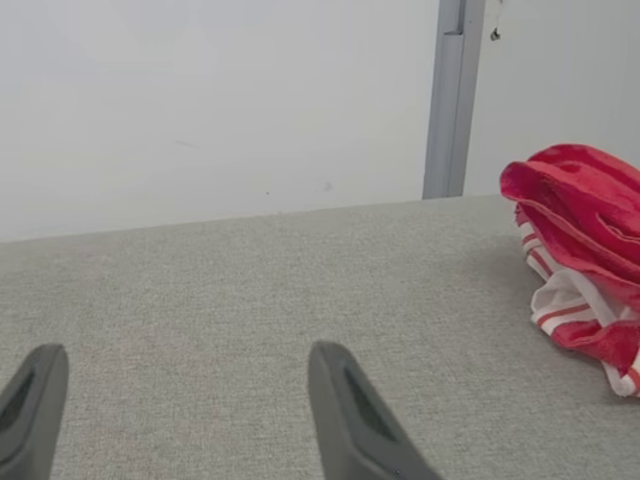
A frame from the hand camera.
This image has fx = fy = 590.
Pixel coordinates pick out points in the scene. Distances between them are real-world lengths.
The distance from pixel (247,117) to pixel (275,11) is 10.4 centimetres.
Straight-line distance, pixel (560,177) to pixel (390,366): 11.7 centimetres.
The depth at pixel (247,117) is 61.9 centimetres.
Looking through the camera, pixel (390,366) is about 29.9 centimetres away.
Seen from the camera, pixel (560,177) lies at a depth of 30.5 centimetres.
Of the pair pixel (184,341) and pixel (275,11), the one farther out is pixel (275,11).
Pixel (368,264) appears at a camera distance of 39.3 centimetres.
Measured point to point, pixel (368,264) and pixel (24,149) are 39.1 centimetres apart.
